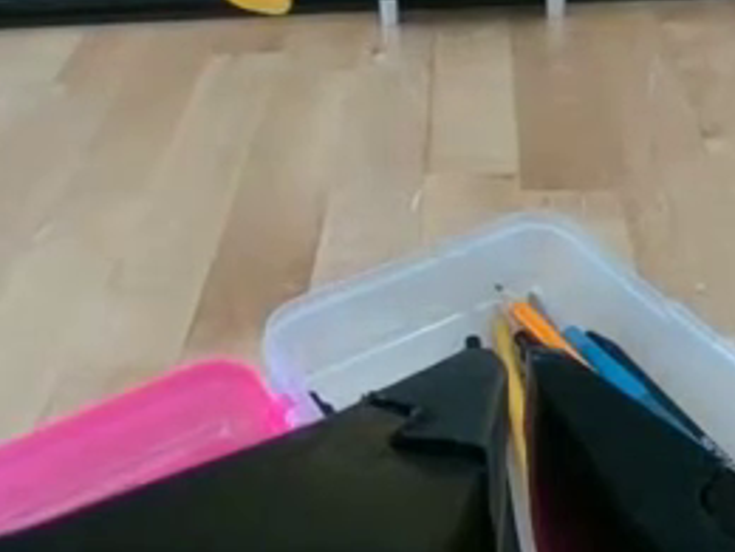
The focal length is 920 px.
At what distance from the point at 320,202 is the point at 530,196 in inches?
3.99

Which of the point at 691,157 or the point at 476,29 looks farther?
the point at 476,29

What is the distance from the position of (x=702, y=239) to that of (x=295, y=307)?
190 millimetres

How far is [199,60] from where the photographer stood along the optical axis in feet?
1.889

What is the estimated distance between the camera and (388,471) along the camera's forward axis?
0.072 meters

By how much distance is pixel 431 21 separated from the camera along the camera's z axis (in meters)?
0.590

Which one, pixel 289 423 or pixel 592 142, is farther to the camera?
pixel 592 142

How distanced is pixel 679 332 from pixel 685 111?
0.674 ft

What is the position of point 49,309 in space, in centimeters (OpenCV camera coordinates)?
(-13.9, 1.4, 40.6)

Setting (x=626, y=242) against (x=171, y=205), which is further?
(x=171, y=205)

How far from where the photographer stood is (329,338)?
340 millimetres

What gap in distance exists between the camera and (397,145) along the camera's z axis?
480 millimetres

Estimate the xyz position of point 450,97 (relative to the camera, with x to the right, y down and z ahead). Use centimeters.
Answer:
(4.7, -10.1, 51.4)

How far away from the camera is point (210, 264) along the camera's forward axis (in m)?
0.419

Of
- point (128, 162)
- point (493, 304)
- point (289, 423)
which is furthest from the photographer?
point (128, 162)

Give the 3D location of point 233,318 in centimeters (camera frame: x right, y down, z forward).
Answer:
(-5.6, 1.8, 39.1)

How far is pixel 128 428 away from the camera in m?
0.316

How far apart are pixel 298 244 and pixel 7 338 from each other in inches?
5.15

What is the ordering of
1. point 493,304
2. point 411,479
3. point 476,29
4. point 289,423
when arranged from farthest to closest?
point 476,29, point 493,304, point 289,423, point 411,479

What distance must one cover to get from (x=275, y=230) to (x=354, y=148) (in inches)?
2.97

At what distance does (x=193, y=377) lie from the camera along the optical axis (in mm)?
319

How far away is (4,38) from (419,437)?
0.628 metres

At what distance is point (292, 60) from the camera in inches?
22.22
